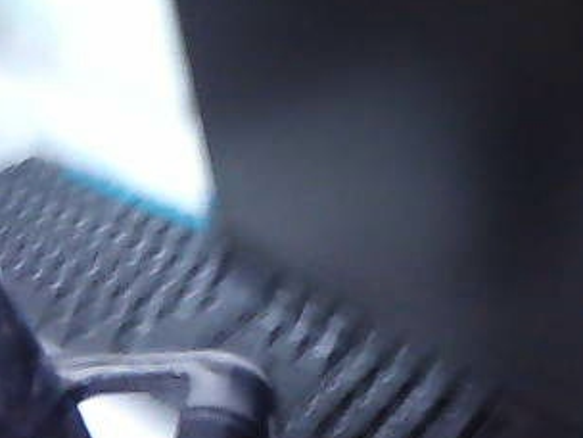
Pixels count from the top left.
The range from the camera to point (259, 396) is 11.1 centimetres.
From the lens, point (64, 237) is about 58.5 centimetres away.
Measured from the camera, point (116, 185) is 63.5 centimetres away.
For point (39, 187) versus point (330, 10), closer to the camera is point (330, 10).
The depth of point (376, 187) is 31.7 centimetres.
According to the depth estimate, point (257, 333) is 47.4 centimetres from the camera.
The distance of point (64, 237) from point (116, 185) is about 6.6 centimetres.
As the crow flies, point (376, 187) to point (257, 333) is 17.9 centimetres.
